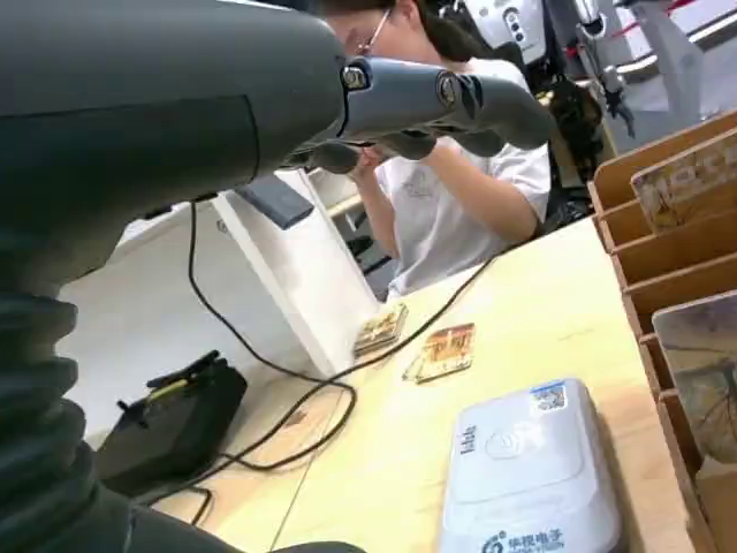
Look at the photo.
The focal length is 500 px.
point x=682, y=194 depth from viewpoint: 193 millimetres.
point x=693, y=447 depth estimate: 166 millimetres.
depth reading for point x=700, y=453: 164 millimetres.
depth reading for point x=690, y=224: 202 millimetres.
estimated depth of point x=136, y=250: 554 millimetres.
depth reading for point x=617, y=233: 232 millimetres.
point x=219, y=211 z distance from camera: 467 millimetres.
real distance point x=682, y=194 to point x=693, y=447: 101 millimetres.
